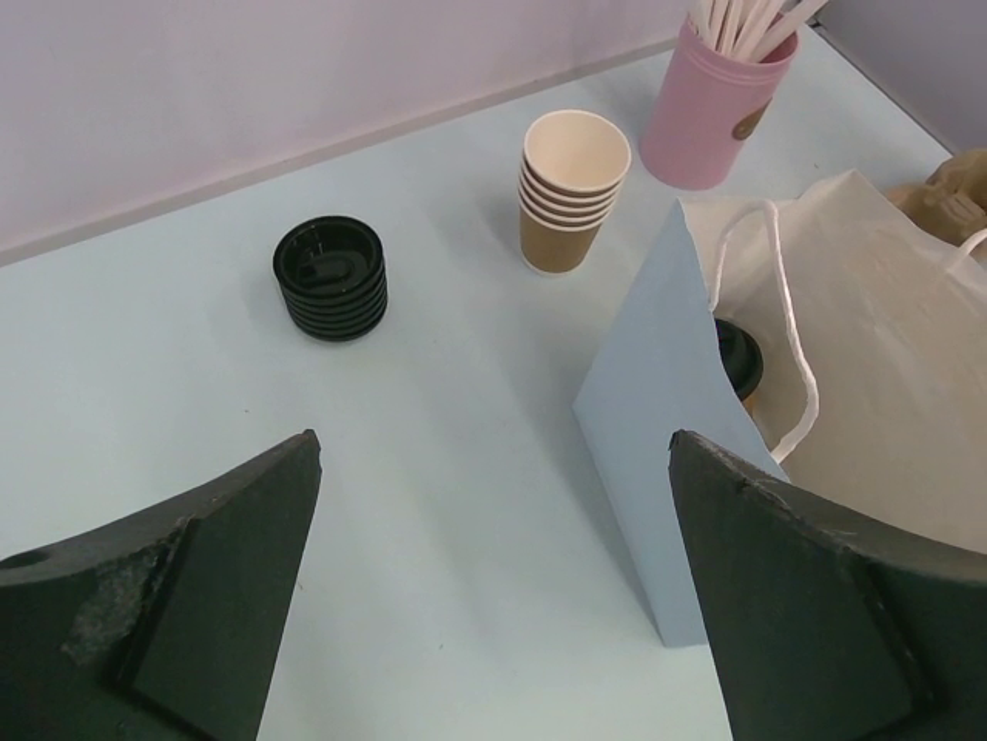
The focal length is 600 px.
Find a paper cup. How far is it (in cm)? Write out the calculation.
Pixel: (577, 153)
Opposite edges: (523, 151), (631, 156)
Apparent size = √((631 - 523)² + (156 - 151)²) = 108 px
Actual size ≈ 8.9 cm
Distance from the camera = focal length · actual size / apparent size = 600 · 8.9 / 108 = 49.4 cm
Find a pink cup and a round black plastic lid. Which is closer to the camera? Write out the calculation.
Pink cup: at (714, 99), depth ≈ 56.3 cm
Round black plastic lid: at (742, 358), depth ≈ 39.8 cm
Depths: 39.8 < 56.3
Closer: round black plastic lid
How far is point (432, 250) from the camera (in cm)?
59.9
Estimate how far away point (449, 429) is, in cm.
51.6
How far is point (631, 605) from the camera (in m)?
0.464
